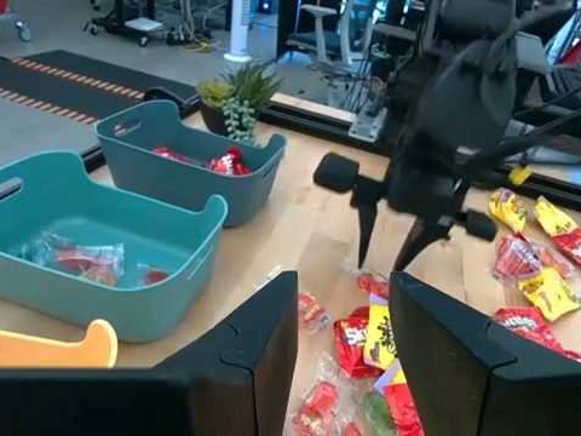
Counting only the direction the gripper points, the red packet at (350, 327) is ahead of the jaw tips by twenty centimetres.
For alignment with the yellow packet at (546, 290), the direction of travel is right.
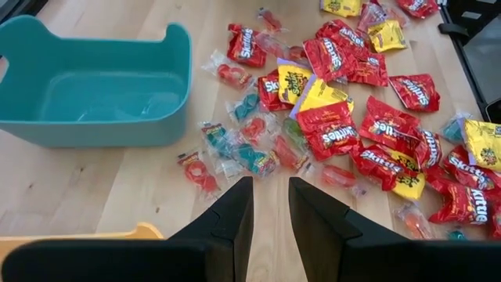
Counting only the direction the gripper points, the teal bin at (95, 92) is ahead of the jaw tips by twenty-four centimetres.
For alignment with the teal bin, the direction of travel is left.
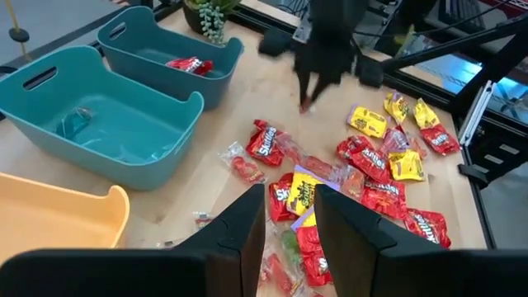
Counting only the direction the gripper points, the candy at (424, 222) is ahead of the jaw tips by twenty-five centimetres.
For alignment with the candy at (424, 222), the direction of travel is right.
